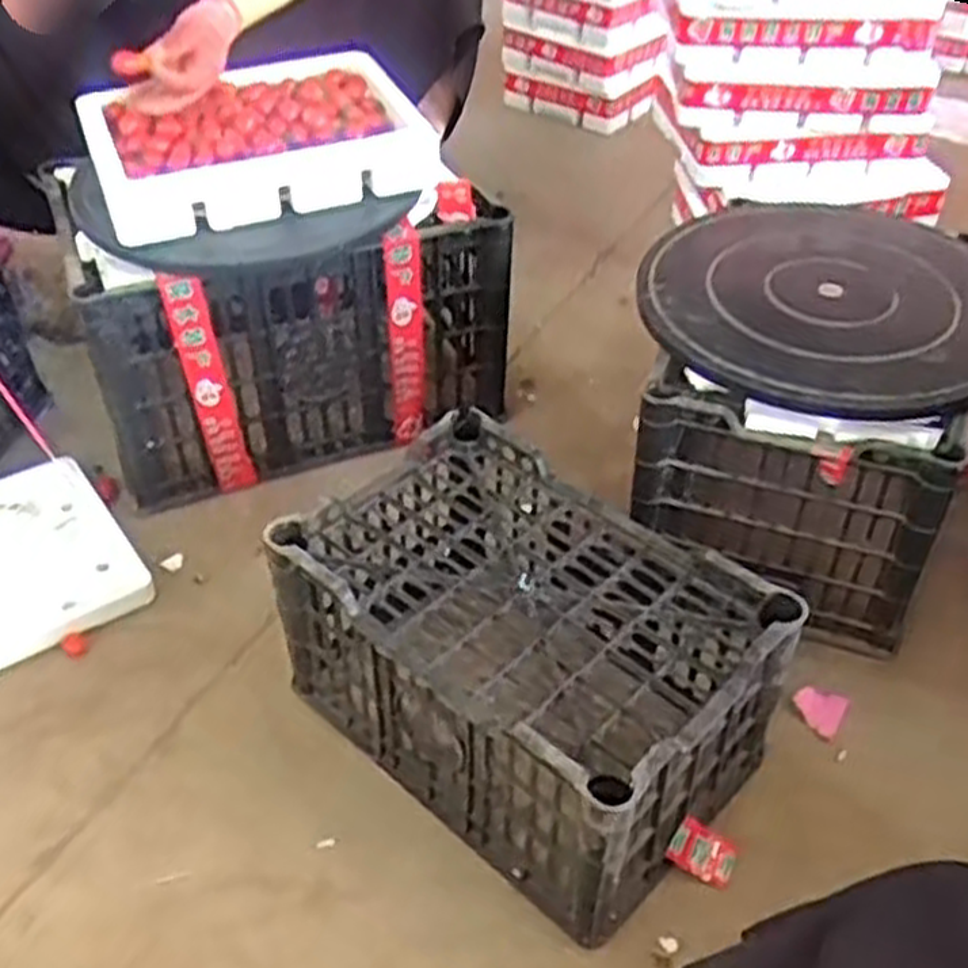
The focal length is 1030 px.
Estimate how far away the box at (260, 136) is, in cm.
111.7
